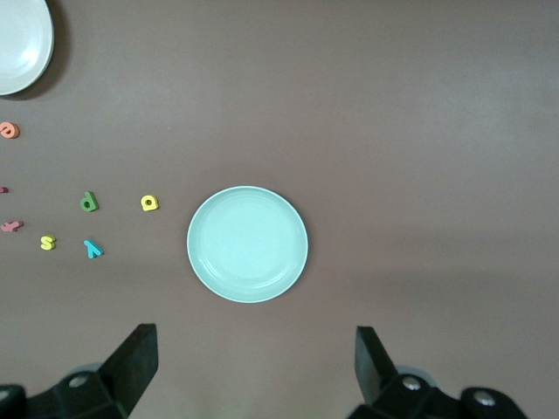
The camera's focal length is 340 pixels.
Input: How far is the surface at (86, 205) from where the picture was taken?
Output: 577 millimeters
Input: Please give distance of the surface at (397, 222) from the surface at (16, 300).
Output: 698 millimeters
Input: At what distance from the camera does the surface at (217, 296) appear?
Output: 598 millimeters
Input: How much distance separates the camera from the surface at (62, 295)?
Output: 609 millimeters
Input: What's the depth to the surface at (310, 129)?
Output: 541 millimeters
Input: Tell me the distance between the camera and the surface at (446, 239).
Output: 564 millimeters
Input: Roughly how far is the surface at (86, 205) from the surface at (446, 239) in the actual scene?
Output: 614 millimeters
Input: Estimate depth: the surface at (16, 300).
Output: 614 millimeters
